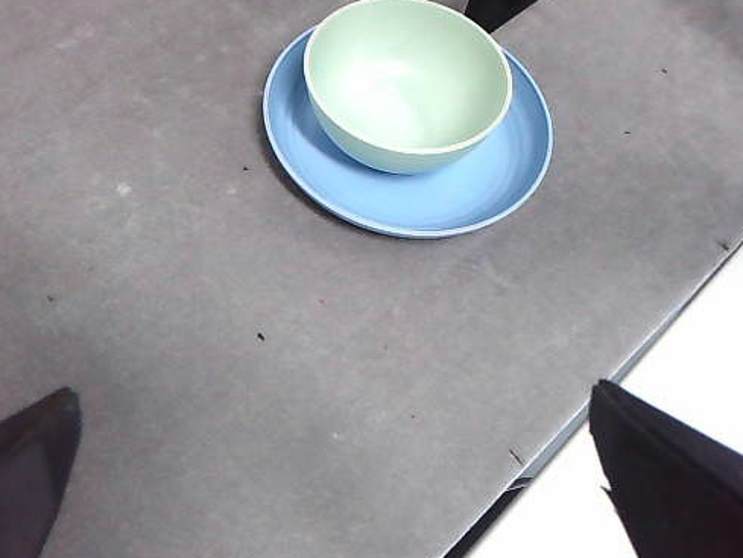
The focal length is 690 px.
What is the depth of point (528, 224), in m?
0.461
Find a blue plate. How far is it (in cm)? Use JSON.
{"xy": [467, 195], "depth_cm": 46.0}
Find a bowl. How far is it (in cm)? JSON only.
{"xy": [409, 81], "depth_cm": 50.8}
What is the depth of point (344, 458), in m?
0.371
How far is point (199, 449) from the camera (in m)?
0.367
